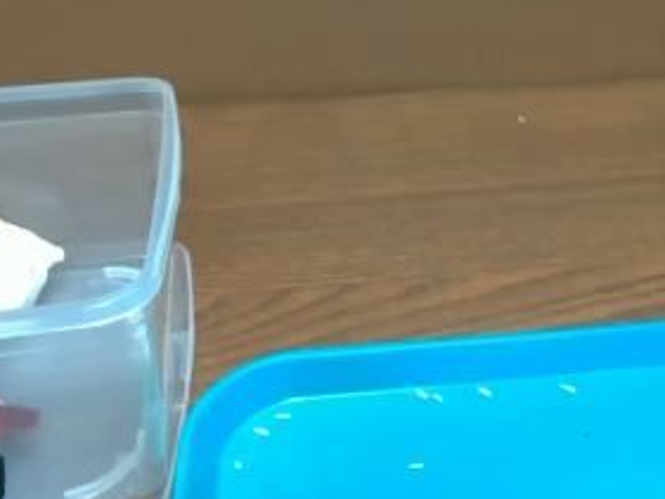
From the camera, how far is the point at (654, 422) (millimetres)? 316 mm
Is the point at (311, 329) in excess of 500 mm from the lens? No
How far does the point at (273, 334) lie from the point of view of this shot (millimetres)? 379 mm
Calculate the distance from the point at (39, 400) to the point at (524, 377). Give it in millimetres. 200 mm
